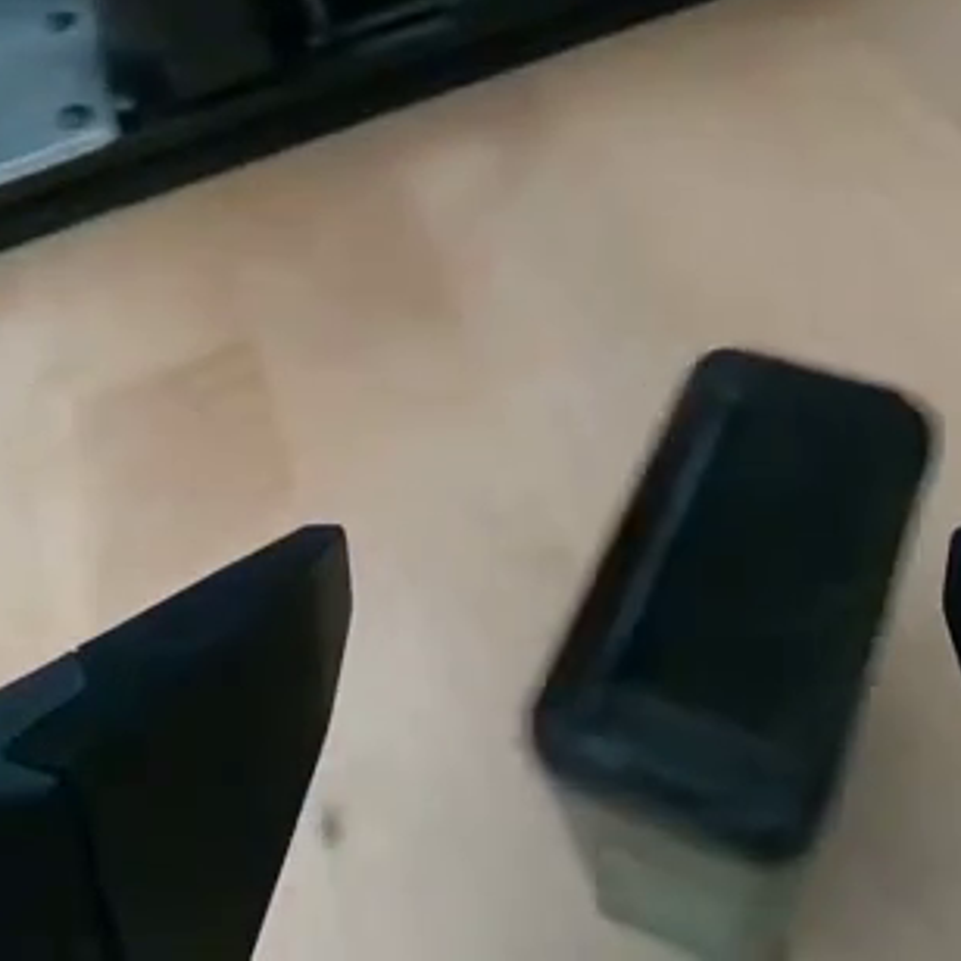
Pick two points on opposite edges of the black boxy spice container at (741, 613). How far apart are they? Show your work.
True size ≈ 2.9 cm
Edge pixels: (585, 602), (862, 696)
Size in the image = √((862 − 585)² + (696 − 602)²) = 293 px
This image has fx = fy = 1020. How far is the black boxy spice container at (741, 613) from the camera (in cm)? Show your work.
Depth = focal length × true size / size in the image = 1020 × 2.9 / 293 = 10.1 cm
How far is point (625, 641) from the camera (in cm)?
10.4
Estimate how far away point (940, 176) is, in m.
0.25
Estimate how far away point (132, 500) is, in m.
0.22
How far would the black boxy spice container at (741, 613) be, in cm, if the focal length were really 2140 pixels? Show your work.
Depth = focal length × true size / size in the image = 2140 × 2.9 / 293 = 21.2 cm
